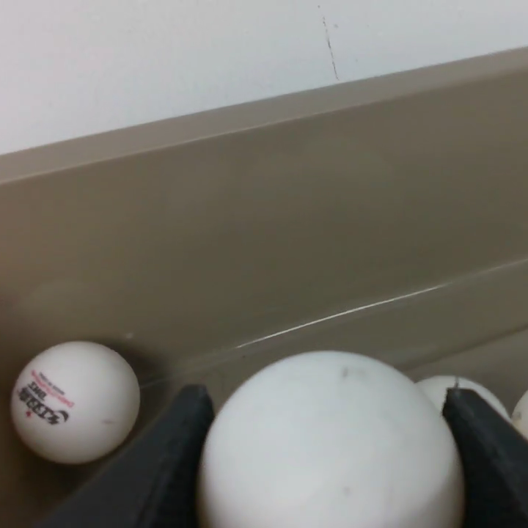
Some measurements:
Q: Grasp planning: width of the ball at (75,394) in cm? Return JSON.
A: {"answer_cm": 3.9}
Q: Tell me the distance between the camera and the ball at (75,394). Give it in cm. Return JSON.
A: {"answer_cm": 20.2}
